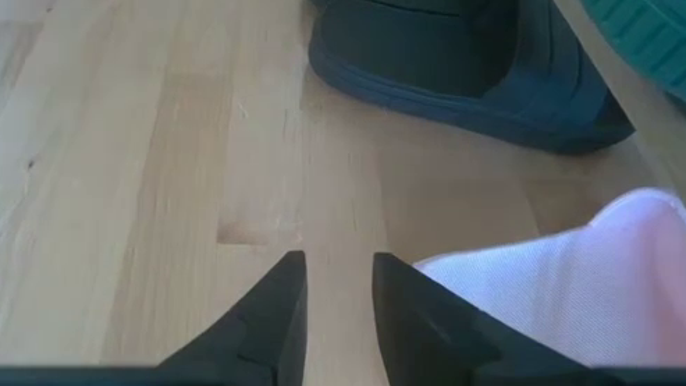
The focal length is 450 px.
Question: how far is point (664, 250) from point (106, 300) in real life
In cm, please.
Answer: 29.6 centimeters

Question: In this image, which is closer: point (411, 199) or point (91, 211)?
Answer: point (91, 211)

Question: What depth would a depth sensor at the camera report for point (664, 250), in cm?
Answer: 25.9 centimeters

Question: Say the depth of point (106, 300). In cm, please.
Answer: 21.2 centimeters

Question: What is the distance between the camera and point (361, 55), in cm?
Answer: 31.7 centimeters

